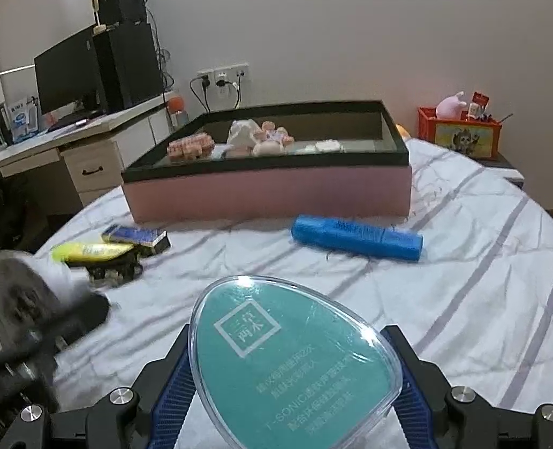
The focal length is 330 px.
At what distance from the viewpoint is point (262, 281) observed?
110 millimetres

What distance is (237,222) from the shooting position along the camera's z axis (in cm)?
29.9

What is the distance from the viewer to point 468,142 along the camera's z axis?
43.60 inches

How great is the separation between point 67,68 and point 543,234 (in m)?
1.864

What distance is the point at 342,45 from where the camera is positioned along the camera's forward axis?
1.223 meters

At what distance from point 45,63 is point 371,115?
5.830ft

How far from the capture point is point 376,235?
23.2 cm

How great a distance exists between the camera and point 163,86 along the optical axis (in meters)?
1.393

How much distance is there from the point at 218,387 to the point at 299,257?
6.52 inches

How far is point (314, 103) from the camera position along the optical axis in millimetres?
459

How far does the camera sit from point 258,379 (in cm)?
8.4

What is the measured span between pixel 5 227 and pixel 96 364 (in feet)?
6.105

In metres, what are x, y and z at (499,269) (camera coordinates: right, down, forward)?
(0.156, 0.029, 0.192)

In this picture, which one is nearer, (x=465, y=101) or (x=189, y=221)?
(x=189, y=221)

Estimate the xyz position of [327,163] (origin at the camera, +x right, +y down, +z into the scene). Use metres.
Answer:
(0.042, -0.050, 0.266)

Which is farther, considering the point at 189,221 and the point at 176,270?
the point at 189,221

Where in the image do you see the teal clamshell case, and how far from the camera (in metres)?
(296,373), 0.084 metres

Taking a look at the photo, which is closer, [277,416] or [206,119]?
[277,416]
